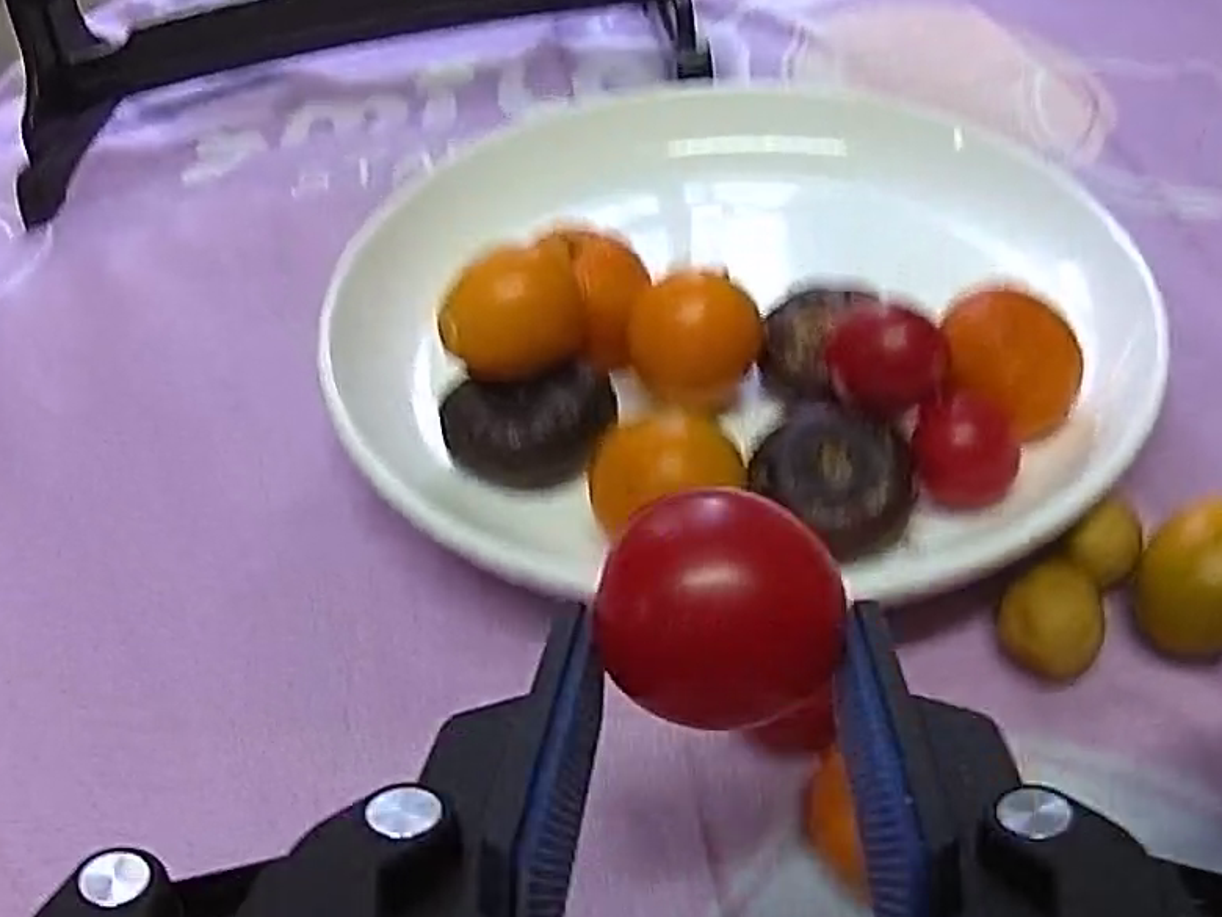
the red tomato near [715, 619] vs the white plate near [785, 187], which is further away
The white plate.
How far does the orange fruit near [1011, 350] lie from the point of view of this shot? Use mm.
247 millimeters.
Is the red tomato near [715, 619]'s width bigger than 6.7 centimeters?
No.
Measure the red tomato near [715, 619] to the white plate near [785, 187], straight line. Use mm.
279 millimeters.
